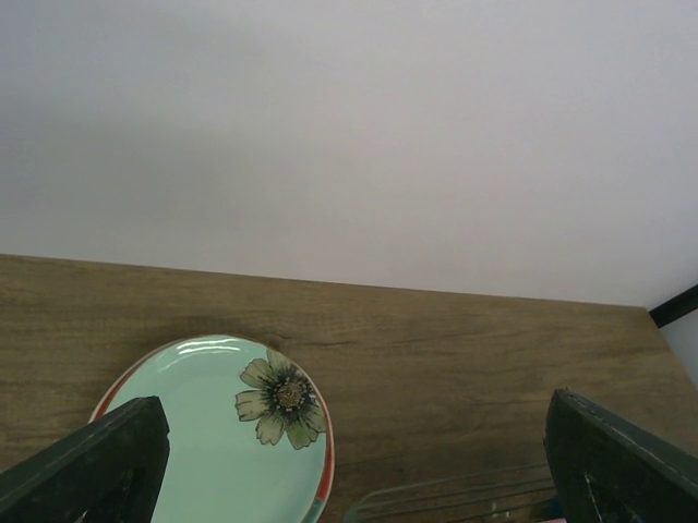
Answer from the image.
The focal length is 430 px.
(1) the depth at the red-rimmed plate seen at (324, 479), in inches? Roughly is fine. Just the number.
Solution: 15
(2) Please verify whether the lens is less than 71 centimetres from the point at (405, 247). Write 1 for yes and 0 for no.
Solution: 1
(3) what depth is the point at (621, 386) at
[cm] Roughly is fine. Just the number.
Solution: 66
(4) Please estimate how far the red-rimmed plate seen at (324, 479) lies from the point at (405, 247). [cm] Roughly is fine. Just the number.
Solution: 28
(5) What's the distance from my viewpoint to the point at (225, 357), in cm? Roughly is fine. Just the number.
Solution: 42
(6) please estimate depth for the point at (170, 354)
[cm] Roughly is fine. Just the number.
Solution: 40
